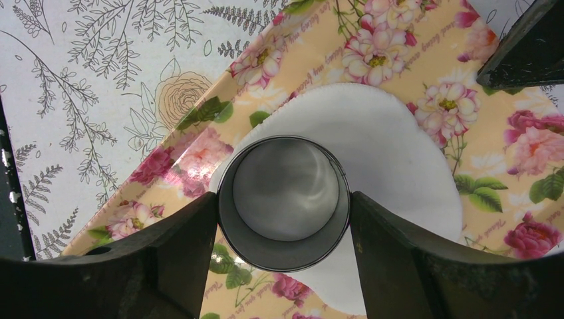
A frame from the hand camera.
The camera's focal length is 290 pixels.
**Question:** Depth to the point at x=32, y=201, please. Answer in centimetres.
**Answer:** Approximately 18.4 centimetres

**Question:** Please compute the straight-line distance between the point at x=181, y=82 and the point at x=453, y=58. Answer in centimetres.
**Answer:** Approximately 16.3 centimetres

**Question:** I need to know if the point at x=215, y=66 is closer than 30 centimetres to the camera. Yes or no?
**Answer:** Yes

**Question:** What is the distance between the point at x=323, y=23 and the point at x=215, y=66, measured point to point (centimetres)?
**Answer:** Approximately 6.8 centimetres

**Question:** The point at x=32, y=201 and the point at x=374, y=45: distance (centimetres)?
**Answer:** Approximately 23.6 centimetres

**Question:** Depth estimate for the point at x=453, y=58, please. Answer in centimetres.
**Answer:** Approximately 16.9 centimetres

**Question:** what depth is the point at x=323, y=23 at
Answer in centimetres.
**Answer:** Approximately 16.5 centimetres

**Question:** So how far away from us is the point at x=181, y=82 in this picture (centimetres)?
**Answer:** Approximately 17.3 centimetres

